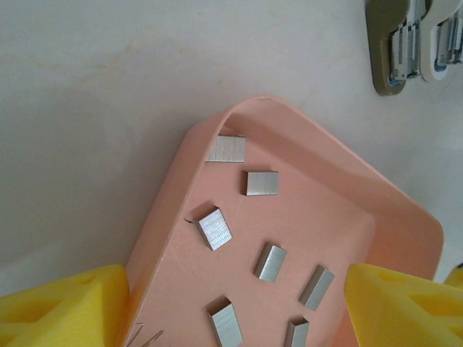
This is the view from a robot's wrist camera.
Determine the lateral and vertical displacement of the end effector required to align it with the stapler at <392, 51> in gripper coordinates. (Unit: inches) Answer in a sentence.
It's 3.9 inches to the right and 2.5 inches up in the gripper's frame.

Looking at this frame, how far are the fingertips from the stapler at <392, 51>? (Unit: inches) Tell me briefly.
Roughly 6.8 inches.

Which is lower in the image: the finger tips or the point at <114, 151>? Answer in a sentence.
In the image, the finger tips appear lower than the point at <114, 151>.

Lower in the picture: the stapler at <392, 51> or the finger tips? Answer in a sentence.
In the picture, the finger tips appear lower than the stapler at <392, 51>.

